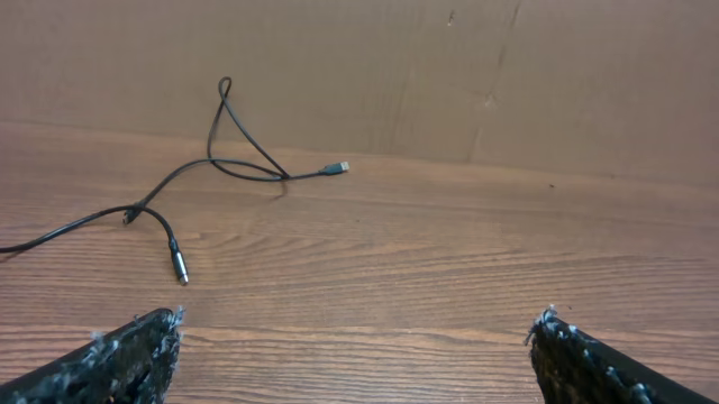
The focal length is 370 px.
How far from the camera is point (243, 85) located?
55.0 centimetres

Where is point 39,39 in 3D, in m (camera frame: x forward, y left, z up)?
(0.496, 0.439, 0.223)

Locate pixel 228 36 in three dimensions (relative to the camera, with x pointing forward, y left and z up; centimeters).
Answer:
(51.5, 18.7, 23.6)

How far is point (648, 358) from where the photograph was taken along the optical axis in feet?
1.060

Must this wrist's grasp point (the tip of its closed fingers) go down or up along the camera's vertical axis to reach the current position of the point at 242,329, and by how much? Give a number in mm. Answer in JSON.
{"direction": "down", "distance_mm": 67}

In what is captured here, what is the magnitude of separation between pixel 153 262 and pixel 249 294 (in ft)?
0.328

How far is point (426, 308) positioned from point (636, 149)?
1.988 ft

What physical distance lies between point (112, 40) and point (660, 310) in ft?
2.478

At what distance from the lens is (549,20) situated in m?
0.549

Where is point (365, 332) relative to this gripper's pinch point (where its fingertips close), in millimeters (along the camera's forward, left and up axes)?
(208, -5, -75)

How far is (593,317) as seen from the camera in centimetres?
36.0

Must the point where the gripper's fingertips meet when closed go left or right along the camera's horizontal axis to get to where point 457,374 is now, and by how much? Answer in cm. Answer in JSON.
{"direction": "right", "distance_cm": 7.7}

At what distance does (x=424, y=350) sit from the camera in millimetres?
296

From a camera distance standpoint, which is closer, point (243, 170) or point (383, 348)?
point (383, 348)

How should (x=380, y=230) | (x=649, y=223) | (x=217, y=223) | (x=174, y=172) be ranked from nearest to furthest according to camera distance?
1. (x=217, y=223)
2. (x=380, y=230)
3. (x=174, y=172)
4. (x=649, y=223)

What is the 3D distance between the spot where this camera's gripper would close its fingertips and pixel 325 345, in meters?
0.210

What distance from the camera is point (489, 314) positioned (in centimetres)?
34.2

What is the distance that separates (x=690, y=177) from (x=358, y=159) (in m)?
0.679

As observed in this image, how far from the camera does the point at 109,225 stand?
37.2 centimetres

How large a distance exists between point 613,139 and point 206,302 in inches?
28.54

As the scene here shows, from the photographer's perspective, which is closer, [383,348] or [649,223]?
[383,348]

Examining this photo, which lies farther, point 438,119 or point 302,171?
point 438,119

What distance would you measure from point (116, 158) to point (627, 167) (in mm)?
871

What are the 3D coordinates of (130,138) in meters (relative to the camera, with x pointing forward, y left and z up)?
(0.549, 0.348, 0.097)

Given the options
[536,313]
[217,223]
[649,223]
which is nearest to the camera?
[536,313]

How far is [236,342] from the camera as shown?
0.910 ft

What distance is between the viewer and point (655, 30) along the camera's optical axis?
1.881 feet
